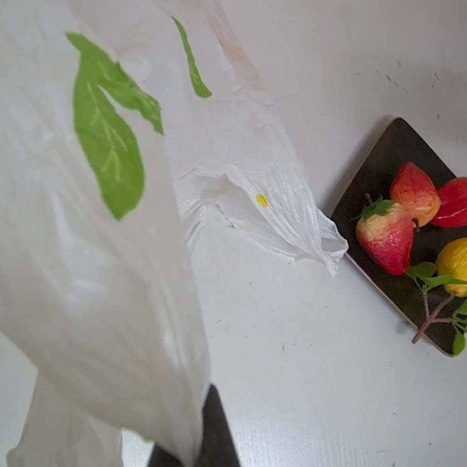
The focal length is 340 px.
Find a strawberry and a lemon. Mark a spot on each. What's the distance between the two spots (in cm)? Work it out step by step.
Strawberry: pixel (384, 230), depth ≈ 35.5 cm
Lemon: pixel (466, 259), depth ≈ 37.2 cm
Offset across the image ≈ 10.3 cm
Depth offset = 37.2 - 35.5 = 1.7 cm
Total distance = √(offset across the image² + depth offset²) = √(10.3² + 1.7²) = 10.4 cm
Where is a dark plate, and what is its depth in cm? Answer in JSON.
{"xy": [401, 147], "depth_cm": 43.3}
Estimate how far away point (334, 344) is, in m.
0.358
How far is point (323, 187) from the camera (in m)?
0.406
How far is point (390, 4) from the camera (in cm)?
53.7
